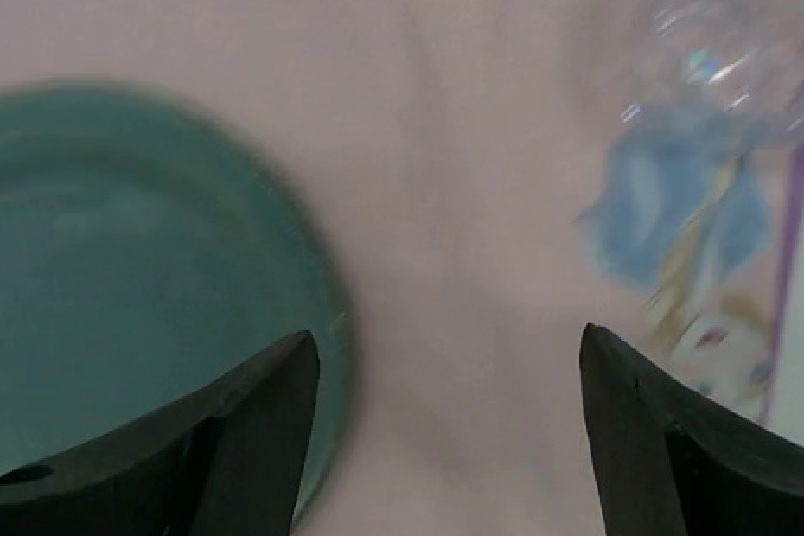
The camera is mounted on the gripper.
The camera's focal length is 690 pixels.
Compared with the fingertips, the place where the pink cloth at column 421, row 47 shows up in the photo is higher.
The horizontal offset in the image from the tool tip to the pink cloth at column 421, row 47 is 1.4 cm left.
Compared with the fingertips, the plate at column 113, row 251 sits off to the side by 14.0 cm left.
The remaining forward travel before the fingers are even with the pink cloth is 16.0 cm.
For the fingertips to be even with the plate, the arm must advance 9.8 cm.
